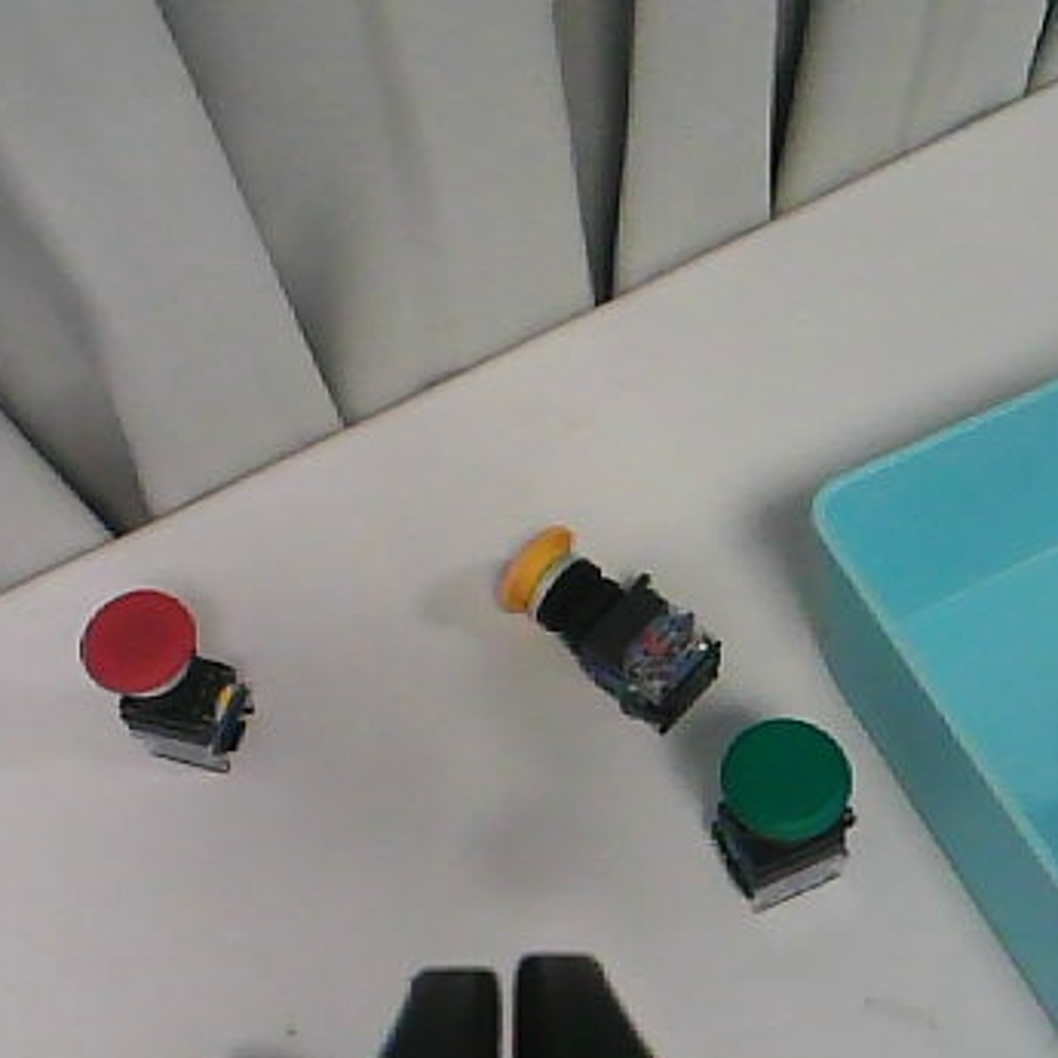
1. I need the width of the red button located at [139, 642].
0.037 m
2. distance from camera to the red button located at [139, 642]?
0.494 m
